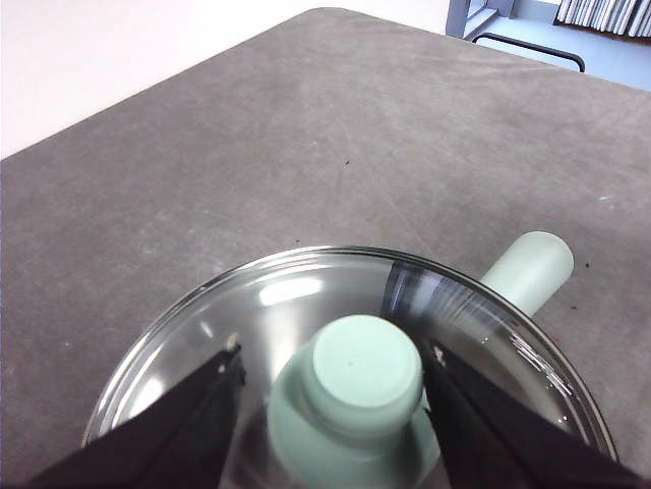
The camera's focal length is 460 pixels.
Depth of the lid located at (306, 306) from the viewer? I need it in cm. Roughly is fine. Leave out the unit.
19

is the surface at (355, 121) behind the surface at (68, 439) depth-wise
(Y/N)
Y

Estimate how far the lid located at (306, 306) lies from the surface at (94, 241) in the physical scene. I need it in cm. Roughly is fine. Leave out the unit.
28

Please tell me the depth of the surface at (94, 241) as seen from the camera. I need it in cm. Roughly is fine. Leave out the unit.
40

